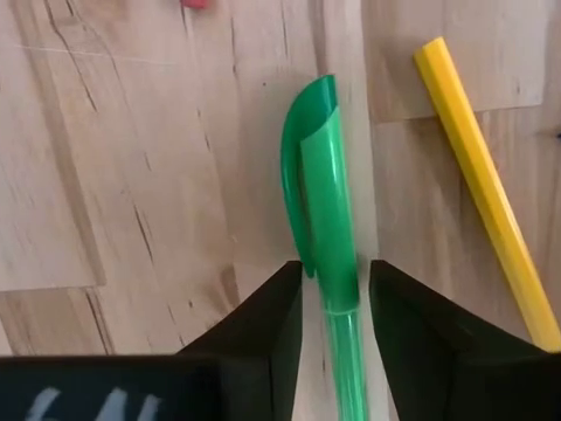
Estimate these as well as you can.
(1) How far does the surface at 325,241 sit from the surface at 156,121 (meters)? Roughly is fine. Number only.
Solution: 0.06
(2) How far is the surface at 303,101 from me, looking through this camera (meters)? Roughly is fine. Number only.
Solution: 0.10
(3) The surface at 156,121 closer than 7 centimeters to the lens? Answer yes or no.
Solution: no
